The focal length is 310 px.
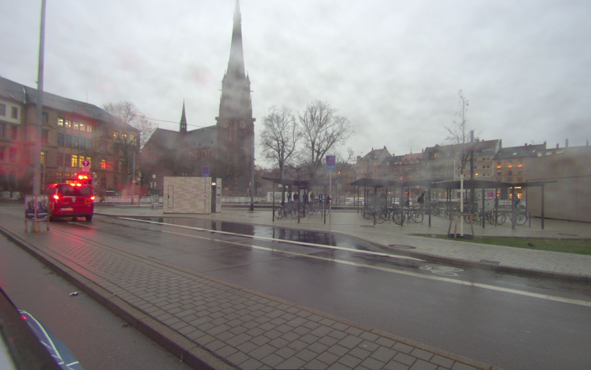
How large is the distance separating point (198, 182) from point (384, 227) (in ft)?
46.1

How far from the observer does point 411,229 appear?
51.9 ft

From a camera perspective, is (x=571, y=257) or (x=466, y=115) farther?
(x=466, y=115)

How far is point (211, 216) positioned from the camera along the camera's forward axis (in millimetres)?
23080

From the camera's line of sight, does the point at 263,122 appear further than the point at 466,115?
Yes

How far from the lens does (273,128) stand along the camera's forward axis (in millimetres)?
65582

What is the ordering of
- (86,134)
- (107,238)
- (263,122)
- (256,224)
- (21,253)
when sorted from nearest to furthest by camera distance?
(21,253) < (107,238) < (256,224) < (263,122) < (86,134)

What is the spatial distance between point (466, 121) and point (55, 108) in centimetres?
8539

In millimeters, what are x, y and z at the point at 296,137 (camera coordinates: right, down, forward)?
(1226, -8990, 61987)

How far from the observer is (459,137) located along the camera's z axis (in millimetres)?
12296

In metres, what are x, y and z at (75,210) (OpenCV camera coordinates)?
(-11.45, 1.37, 16.31)

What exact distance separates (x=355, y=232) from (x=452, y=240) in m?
3.75

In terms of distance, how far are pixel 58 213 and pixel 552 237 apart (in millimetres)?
23652

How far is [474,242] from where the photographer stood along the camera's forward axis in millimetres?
10769

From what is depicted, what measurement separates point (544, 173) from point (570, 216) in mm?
3792

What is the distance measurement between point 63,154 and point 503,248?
281 ft

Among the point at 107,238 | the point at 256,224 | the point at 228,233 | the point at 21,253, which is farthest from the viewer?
the point at 256,224

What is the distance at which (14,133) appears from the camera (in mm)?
66321

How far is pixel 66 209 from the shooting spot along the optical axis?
1602 centimetres

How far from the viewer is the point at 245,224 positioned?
640 inches

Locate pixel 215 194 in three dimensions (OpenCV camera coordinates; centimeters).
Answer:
(-611, 84, 2473)

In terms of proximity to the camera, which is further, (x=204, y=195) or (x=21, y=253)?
(x=204, y=195)

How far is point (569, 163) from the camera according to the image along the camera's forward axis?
20632 mm
